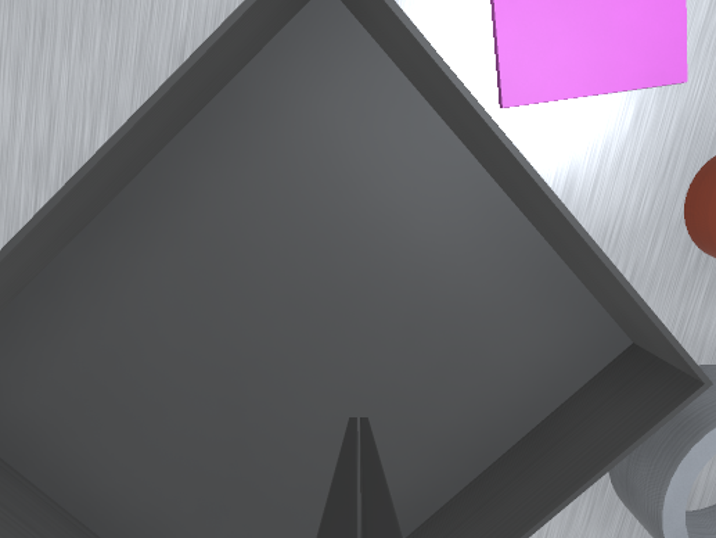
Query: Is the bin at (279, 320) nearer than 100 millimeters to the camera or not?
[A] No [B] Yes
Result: A
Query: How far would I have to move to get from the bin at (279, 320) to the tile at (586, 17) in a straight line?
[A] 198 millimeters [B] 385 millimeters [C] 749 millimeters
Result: A
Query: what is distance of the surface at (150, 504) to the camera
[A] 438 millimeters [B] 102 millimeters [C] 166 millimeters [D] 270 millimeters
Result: D
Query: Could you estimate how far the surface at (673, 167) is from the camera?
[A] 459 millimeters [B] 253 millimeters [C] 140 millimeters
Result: B
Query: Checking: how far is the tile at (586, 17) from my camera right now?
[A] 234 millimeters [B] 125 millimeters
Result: A
